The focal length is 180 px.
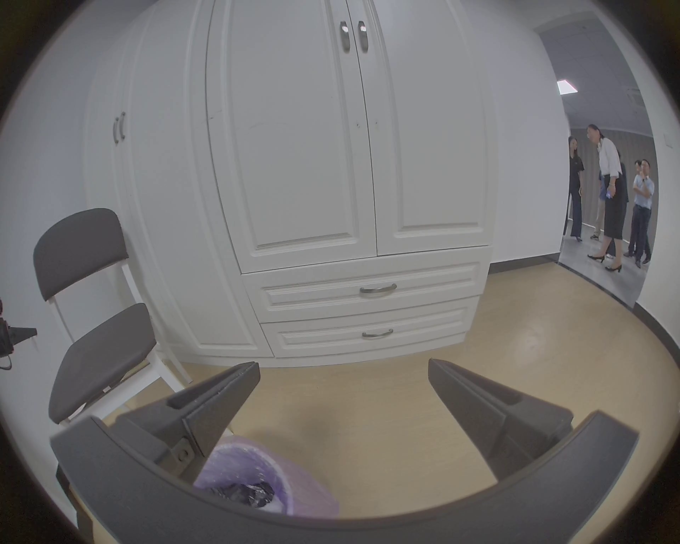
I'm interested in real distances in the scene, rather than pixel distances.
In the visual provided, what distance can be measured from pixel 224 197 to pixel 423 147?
52.9 cm

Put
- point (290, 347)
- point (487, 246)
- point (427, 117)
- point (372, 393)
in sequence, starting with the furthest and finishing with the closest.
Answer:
1. point (290, 347)
2. point (372, 393)
3. point (487, 246)
4. point (427, 117)

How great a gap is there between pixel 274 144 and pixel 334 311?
1.612 feet

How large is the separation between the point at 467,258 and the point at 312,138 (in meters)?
0.56

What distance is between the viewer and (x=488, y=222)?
0.47m

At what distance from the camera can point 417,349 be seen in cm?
68.1

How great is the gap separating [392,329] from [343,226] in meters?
0.39

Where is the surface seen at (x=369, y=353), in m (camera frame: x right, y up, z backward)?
(0.115, -0.316, -0.674)

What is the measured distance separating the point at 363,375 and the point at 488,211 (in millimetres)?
707

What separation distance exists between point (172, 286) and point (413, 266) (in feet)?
2.69

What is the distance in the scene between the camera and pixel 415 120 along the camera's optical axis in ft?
1.17

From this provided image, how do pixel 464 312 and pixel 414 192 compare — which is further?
pixel 464 312

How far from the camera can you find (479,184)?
0.42 metres

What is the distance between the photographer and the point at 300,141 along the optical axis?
1.229 ft

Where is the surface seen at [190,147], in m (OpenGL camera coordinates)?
(-0.405, 0.336, -0.346)

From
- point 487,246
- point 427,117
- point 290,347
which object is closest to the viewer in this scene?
point 427,117

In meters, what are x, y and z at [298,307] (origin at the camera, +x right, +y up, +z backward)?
(-0.129, -0.110, -0.559)

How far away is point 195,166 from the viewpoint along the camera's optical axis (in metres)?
0.37

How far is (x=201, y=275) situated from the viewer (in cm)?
50.4

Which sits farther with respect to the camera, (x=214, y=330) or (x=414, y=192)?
(x=214, y=330)

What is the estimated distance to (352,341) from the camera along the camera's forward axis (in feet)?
2.08

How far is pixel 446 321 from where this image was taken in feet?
2.02

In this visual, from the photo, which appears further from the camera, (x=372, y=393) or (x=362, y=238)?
(x=372, y=393)
